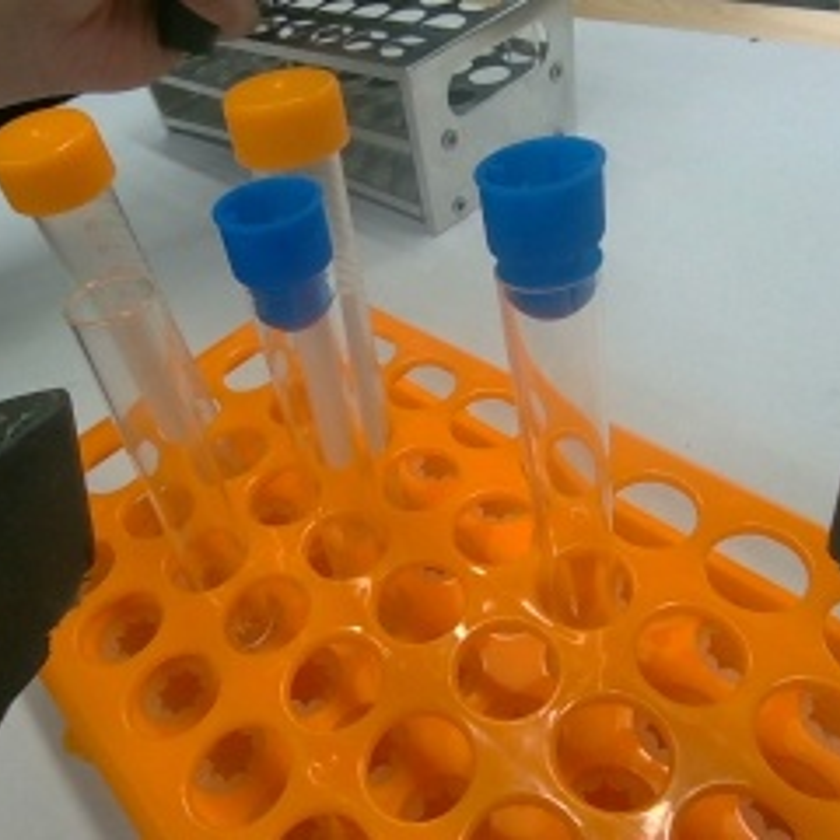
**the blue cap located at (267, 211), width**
1.5 centimeters

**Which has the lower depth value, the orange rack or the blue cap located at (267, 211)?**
the blue cap

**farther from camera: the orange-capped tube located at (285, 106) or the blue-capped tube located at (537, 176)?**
the orange-capped tube

